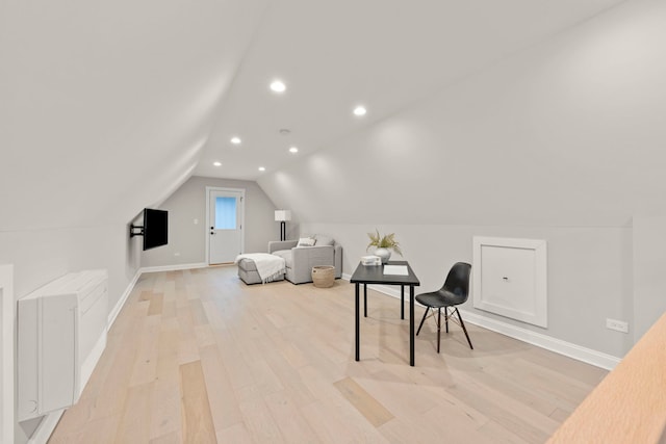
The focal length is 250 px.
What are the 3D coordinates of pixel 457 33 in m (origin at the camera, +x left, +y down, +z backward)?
(-0.78, -1.18, -1.58)

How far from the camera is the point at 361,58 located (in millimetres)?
1858

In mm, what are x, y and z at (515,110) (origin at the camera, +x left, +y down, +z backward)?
(-1395, -851, -1927)

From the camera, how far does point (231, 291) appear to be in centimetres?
420

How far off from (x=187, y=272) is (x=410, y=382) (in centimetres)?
541

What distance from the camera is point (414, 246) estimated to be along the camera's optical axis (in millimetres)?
3701

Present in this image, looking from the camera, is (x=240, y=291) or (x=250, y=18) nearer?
(x=250, y=18)

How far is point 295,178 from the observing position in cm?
525

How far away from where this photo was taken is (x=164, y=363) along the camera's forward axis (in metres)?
2.09

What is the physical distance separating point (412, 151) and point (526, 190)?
1.13 meters

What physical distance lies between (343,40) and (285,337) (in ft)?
8.53

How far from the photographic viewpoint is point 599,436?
14.7 inches

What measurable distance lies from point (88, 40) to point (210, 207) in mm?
6319

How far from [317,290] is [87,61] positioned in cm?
389

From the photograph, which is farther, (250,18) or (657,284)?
(657,284)

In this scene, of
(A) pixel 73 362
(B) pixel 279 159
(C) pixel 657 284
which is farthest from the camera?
(B) pixel 279 159

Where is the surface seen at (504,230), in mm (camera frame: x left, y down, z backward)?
(-1815, 88, -2674)

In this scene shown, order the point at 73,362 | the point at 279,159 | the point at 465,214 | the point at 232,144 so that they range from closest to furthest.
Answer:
the point at 73,362, the point at 465,214, the point at 232,144, the point at 279,159

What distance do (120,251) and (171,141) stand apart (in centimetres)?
228

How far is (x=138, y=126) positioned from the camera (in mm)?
1513

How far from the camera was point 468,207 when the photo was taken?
2.82m

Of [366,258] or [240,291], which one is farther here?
[240,291]

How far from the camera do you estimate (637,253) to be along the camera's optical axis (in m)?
1.87
